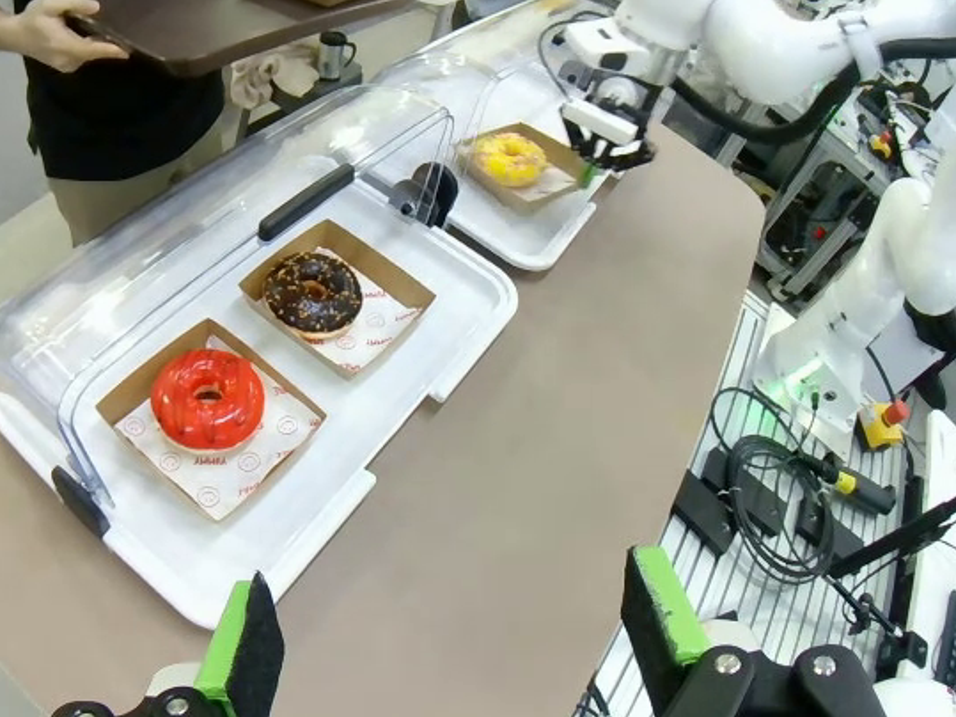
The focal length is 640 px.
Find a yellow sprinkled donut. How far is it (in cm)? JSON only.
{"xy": [511, 158], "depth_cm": 74.8}
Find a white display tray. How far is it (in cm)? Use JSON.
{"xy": [188, 556], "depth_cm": 45.9}
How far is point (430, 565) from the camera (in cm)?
51.3
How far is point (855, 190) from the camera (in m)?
1.95
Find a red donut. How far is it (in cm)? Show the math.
Location: (208, 396)
Opposite edges: (151, 400), (263, 400)
Span in pixels = 263 - 151 = 112 px
Physical span: about 9.1 cm
Depth = focal length * physical span / span in pixels = 640 * 9.1 / 112 = 52.0 cm
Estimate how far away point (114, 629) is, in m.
0.43
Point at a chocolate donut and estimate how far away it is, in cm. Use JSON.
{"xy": [311, 291], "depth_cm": 59.2}
